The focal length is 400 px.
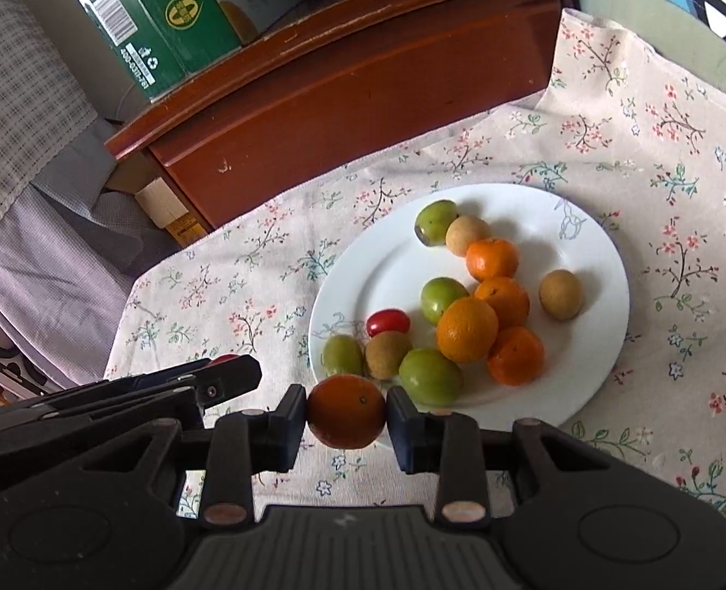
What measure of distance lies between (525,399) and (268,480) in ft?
0.526

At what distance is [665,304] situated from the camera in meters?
0.190

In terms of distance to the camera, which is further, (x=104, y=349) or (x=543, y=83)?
(x=104, y=349)

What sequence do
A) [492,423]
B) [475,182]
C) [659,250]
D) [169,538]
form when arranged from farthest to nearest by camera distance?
1. [475,182]
2. [659,250]
3. [492,423]
4. [169,538]

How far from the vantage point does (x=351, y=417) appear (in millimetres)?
125

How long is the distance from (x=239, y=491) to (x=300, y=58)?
0.343 m

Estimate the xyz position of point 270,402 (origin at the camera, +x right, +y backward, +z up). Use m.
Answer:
(-0.063, -0.266, -0.074)

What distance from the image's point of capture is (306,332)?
29.2 centimetres

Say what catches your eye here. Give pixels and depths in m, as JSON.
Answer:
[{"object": "mandarin", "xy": [346, 411], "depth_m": 0.126}]

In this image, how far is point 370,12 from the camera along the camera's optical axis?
0.884ft

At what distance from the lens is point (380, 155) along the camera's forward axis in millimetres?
384

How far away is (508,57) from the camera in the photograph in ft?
1.033

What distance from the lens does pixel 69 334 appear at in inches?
21.71

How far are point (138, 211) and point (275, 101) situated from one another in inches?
13.56

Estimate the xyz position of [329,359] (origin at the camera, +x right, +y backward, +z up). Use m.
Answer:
(-0.019, -0.232, -0.037)

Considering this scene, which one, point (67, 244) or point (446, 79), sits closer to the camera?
point (446, 79)

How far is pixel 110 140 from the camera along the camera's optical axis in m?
0.331

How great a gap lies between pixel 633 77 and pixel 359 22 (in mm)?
228
